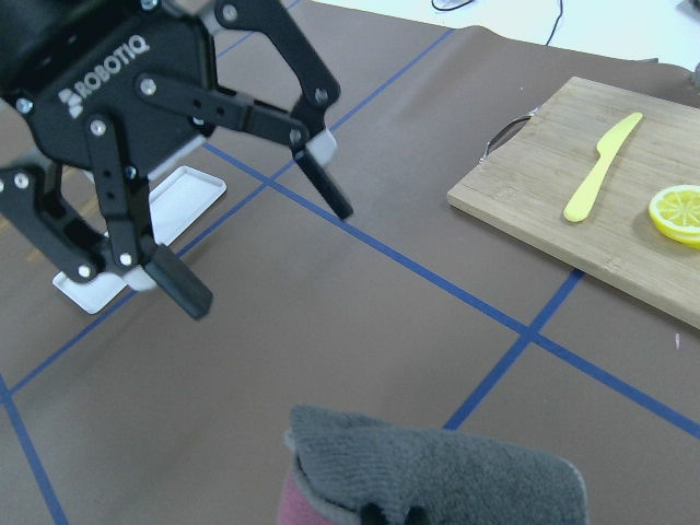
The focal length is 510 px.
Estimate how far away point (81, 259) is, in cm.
23.1
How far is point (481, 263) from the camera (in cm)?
50.4
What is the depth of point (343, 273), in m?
0.544
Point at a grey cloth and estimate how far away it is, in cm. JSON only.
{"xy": [358, 459], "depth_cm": 16.5}
